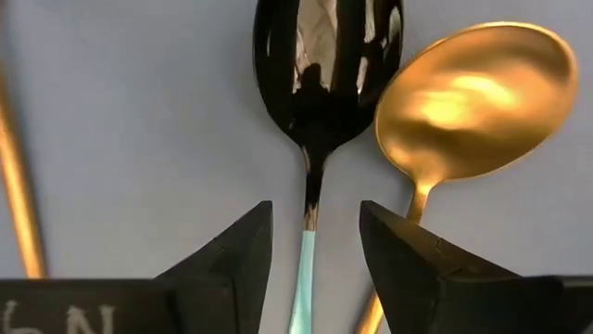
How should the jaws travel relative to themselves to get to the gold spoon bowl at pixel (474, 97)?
Right by 42 mm, then up by 43 mm, then back by 8 mm
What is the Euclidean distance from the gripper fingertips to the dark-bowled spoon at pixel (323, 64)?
52 mm
